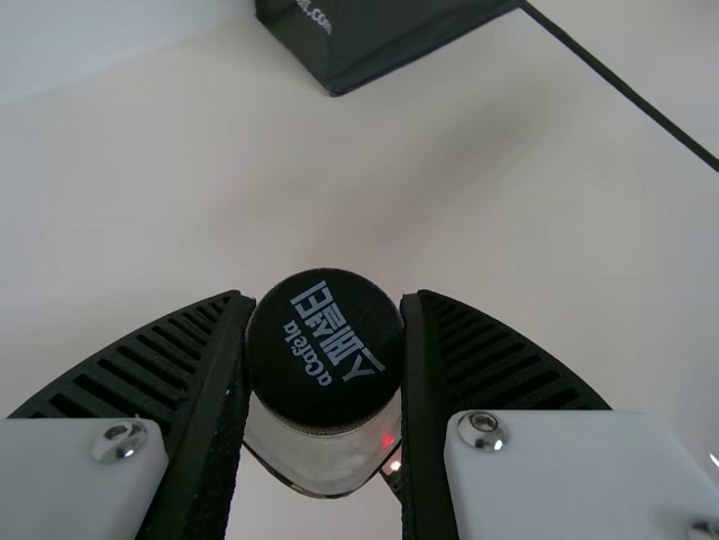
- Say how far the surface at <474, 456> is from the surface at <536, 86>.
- around 47.7 centimetres
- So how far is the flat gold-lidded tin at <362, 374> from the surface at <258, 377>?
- no flat gold-lidded tin in this image
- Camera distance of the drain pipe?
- no drain pipe in view
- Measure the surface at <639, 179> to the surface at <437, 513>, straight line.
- around 46.0 centimetres
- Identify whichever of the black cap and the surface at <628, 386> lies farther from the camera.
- the surface at <628, 386>
